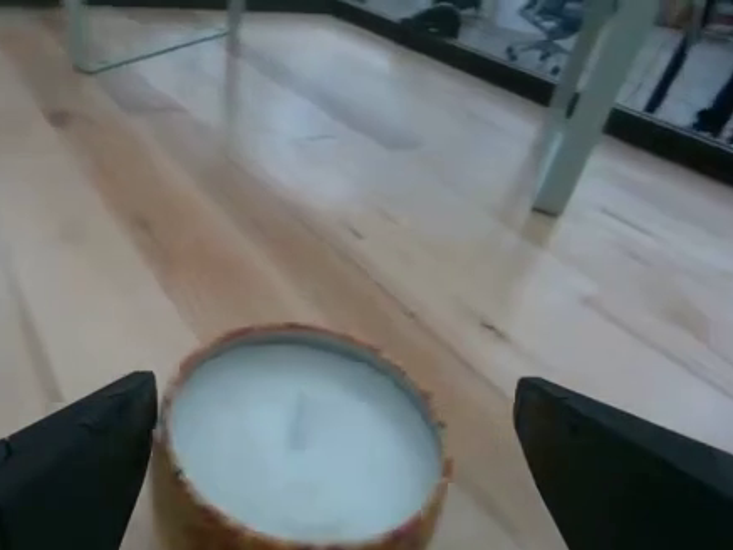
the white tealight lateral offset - left 7 millimetres
